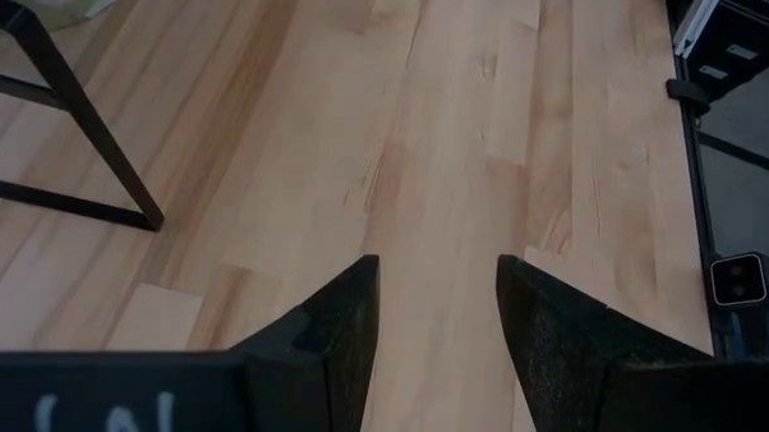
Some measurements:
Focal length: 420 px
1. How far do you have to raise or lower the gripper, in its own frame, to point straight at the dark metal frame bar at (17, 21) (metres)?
0.066 metres up.
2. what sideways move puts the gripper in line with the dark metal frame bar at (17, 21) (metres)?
0.134 metres left.
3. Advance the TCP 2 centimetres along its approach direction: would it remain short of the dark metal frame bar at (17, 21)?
Yes.
